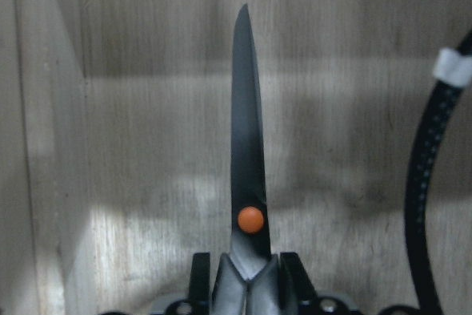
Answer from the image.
Q: How should the TCP move vertically in its camera image, up or down, to point straight at the blade at [250, 252]? Answer in a sentence.
A: Seen from the hand camera, aiming at the blade at [250, 252] calls for a shift up.
